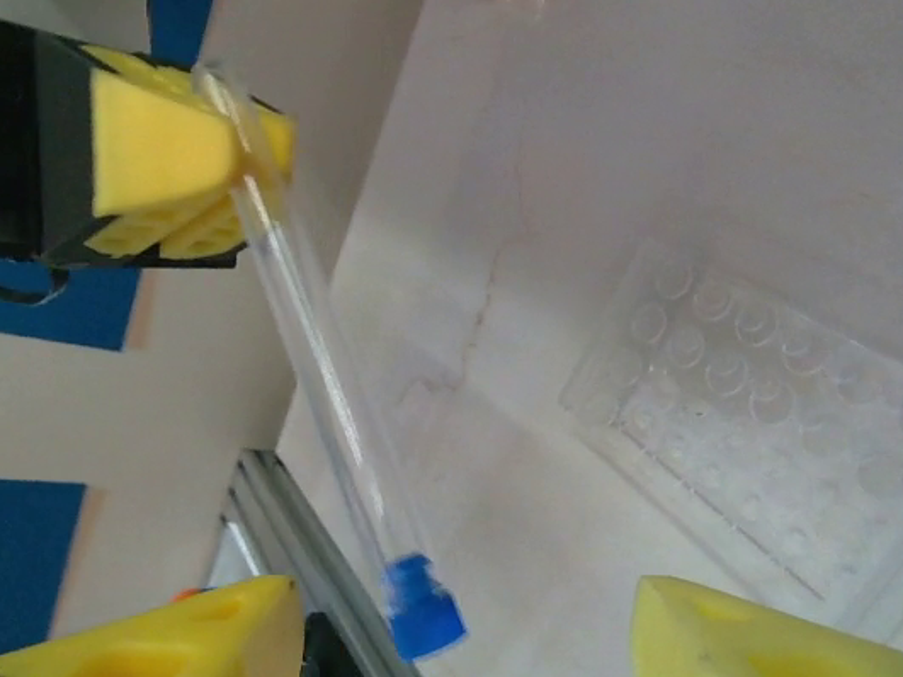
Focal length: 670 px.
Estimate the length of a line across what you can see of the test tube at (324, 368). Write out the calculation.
Actual size ≈ 15.5 cm
Opposite edges: (208, 69), (436, 652)
Size in the image = √((436 - 208)² + (652 - 69)²) = 626 px
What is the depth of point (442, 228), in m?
0.428
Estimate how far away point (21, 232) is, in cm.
19.9
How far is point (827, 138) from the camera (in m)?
0.239
